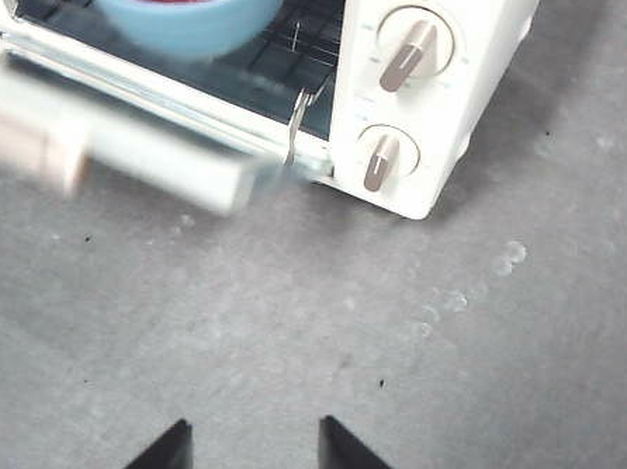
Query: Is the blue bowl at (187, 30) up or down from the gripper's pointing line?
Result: Shift up.
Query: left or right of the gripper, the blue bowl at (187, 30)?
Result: Going by the photo, left.
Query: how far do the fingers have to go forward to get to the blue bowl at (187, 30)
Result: The blue bowl at (187, 30): 10.2 inches.
